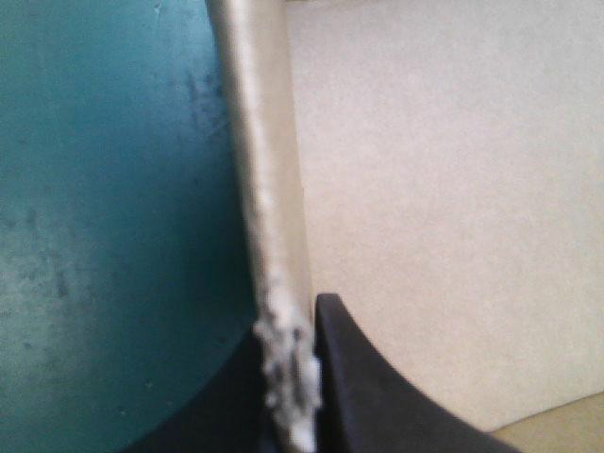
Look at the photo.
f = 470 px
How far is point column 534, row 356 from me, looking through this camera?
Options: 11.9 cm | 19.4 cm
19.4 cm
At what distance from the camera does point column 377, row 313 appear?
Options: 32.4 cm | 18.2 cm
18.2 cm
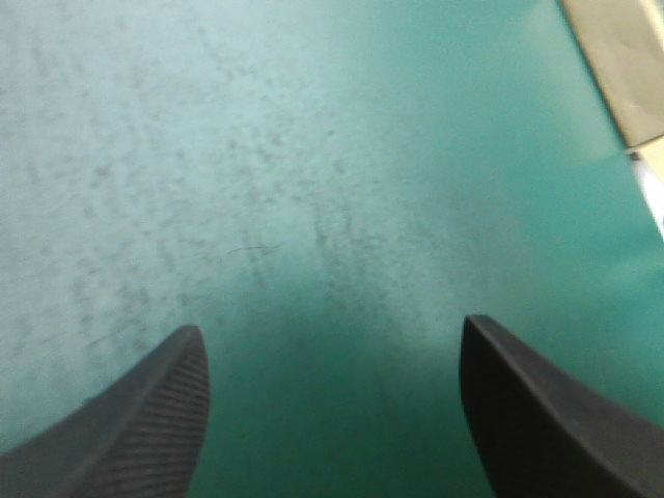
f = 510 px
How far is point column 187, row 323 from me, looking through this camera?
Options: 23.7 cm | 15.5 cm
23.7 cm
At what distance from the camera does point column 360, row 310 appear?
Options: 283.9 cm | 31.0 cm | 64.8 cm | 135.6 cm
31.0 cm
